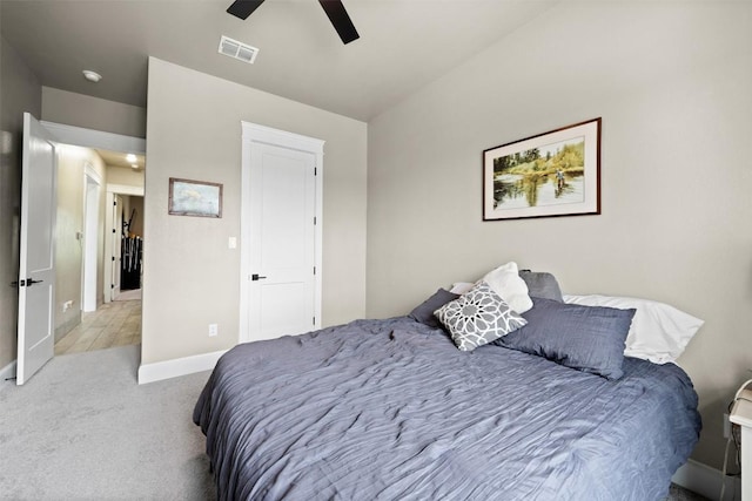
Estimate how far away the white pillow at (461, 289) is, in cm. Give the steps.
Edges: (448, 288), (471, 288)
Physical span ~ 18.5 cm
Span in the image = 471 - 448 = 23 px
Focal length ~ 320 px
Distance = focal length * physical span / span in the image = 320 * 18.5 / 23 = 257.4 cm
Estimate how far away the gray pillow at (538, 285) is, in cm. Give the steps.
Edges: (519, 271), (562, 300)
Physical span ~ 33.5 cm
Span in the image = sqrt((562 - 519)**2 + (300 - 271)**2) = 52 px
Distance = focal length * physical span / span in the image = 320 * 33.5 / 52 = 206.2 cm
